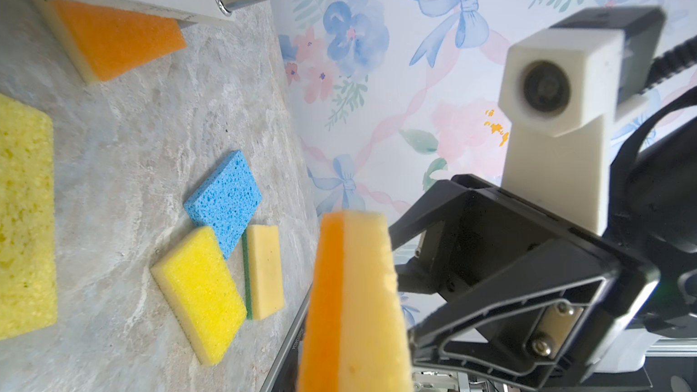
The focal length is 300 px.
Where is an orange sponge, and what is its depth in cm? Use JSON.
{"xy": [110, 39], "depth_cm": 23.6}
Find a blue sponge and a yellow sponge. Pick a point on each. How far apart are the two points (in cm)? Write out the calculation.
Blue sponge: at (222, 204), depth ≈ 35.3 cm
Yellow sponge: at (192, 274), depth ≈ 28.9 cm
Offset in the image plane ≈ 6.3 cm
Depth offset = 35.3 − 28.9 = 6.4 cm
Straight-line distance = √(offset in the image plane² + depth offset²) = √(6.3² + 6.4²) = 9.0 cm
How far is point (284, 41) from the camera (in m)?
0.680
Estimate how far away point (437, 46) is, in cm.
61.4
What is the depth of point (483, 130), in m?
0.638
